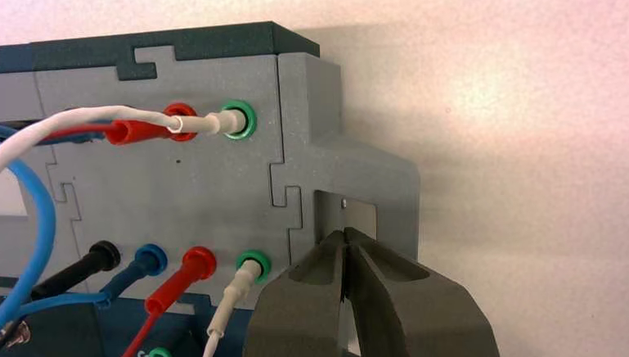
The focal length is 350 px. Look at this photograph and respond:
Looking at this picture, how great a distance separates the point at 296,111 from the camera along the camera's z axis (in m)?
0.12

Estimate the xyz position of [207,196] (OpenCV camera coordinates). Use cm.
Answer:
(-4.1, 0.7, 13.6)

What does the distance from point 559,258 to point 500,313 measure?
0.161 ft

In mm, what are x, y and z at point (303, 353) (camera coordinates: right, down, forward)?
(-2, 35, 69)

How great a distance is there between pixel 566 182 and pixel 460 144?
6.0cm

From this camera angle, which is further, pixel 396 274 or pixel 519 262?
pixel 519 262

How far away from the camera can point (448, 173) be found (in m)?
0.20

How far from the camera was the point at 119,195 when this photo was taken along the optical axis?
0.476 feet

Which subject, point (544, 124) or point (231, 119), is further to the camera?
point (544, 124)

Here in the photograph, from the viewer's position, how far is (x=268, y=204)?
0.429 ft

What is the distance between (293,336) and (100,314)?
0.14 meters

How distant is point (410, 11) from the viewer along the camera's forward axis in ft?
0.59

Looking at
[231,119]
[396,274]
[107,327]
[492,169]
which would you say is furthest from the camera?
[492,169]

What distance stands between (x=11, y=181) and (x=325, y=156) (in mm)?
145

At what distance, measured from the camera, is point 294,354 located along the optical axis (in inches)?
2.71

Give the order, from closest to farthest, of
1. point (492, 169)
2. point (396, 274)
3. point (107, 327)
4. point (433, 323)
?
point (433, 323) < point (396, 274) < point (107, 327) < point (492, 169)

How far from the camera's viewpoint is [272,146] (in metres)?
0.12

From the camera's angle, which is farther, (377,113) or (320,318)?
(377,113)

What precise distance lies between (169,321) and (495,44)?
208 millimetres

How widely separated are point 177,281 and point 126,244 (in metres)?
0.04

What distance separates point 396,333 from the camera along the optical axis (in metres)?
0.07

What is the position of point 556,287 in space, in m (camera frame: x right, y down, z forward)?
(0.144, 0.065, 0.201)

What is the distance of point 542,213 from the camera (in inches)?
7.56
